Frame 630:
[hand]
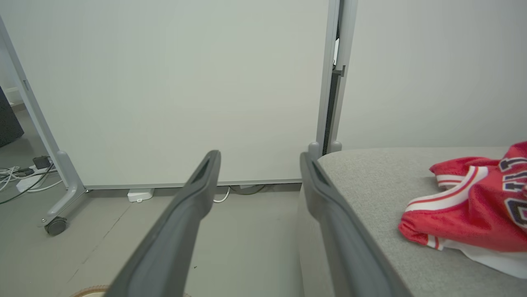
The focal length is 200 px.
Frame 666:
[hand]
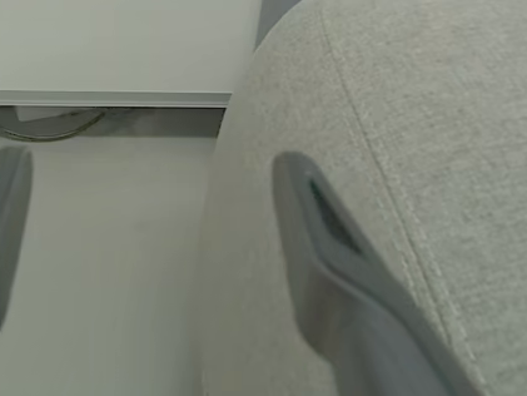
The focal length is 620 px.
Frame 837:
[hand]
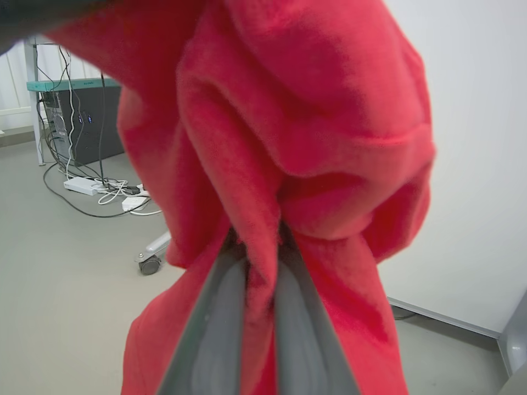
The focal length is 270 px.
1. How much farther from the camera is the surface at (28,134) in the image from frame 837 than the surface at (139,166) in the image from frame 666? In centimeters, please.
144.4 cm
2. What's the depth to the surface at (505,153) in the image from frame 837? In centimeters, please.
46.8 cm
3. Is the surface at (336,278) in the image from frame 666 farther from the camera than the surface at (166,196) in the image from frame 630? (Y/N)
N
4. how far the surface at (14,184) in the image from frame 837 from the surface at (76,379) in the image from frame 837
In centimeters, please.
139.7 cm
